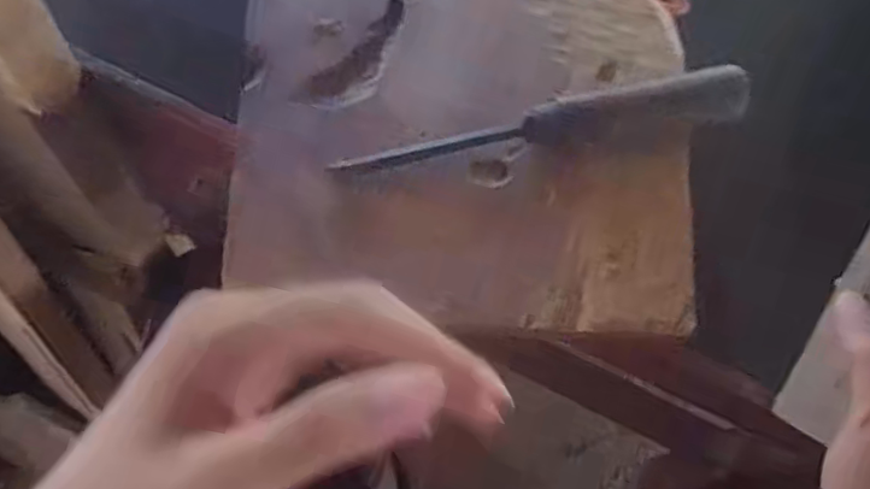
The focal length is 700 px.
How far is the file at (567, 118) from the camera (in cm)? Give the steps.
Edges: (329, 172), (751, 89)
Physical span ≈ 23.7 cm
Apparent span = √((751 - 329)² + (172 - 89)²) = 430 px
Depth = focal length × physical span / apparent span = 700 × 23.7 / 430 = 38.6 cm
